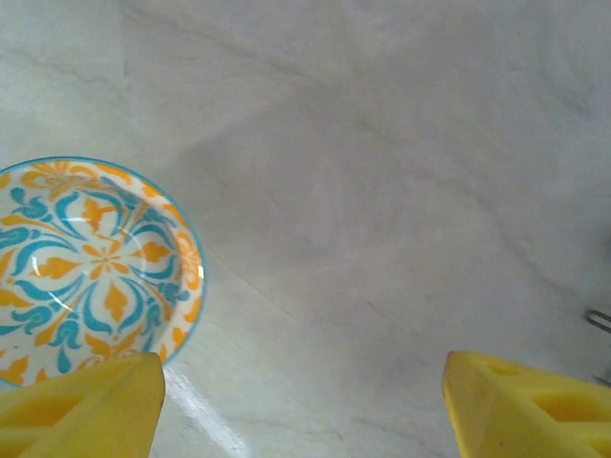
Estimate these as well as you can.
more remote of the point at [503, 316] and the point at [209, 288]: the point at [503, 316]
depth reading for the point at [97, 325]: 223 mm
camera depth of the point at [246, 295]: 258 mm
the point at [278, 274] z distance from camera: 261 mm
